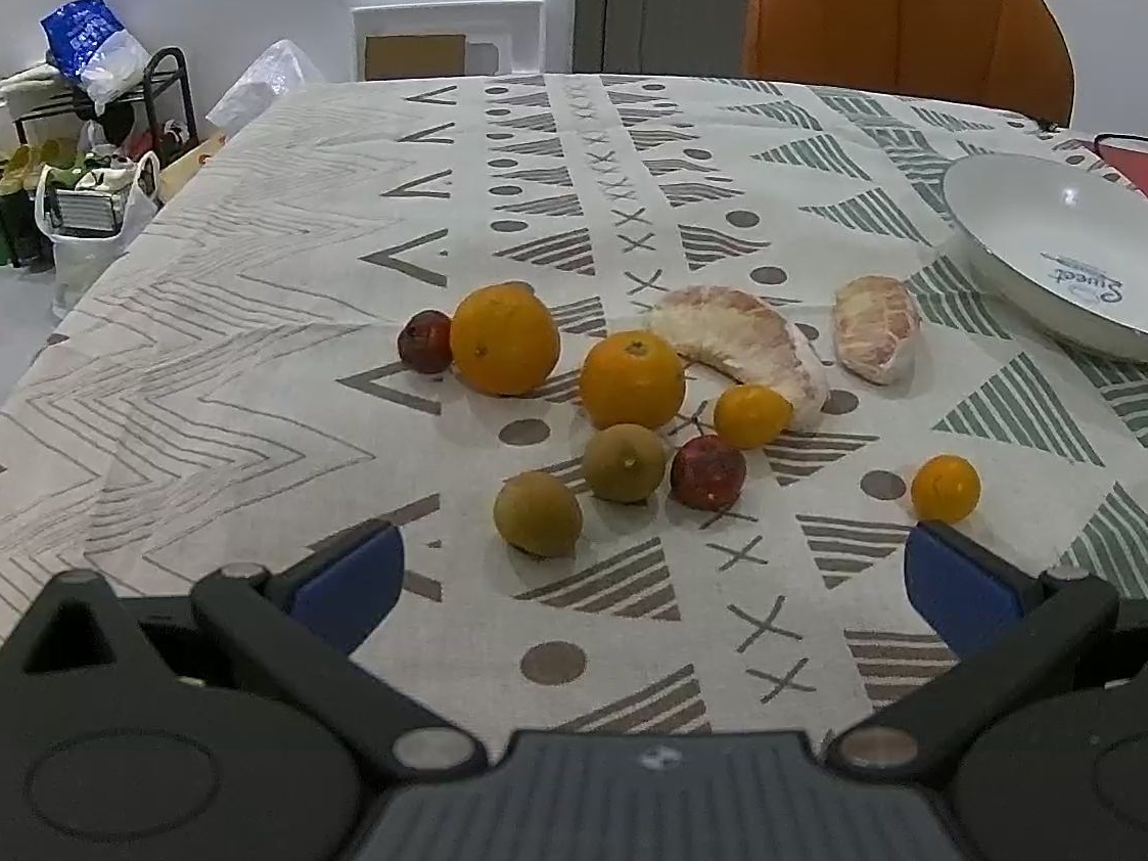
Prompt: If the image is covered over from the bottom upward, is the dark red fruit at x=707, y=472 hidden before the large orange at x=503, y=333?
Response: Yes

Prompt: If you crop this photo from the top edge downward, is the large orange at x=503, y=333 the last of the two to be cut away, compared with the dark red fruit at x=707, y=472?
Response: No

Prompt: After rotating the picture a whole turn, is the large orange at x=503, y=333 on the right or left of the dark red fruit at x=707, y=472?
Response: Left

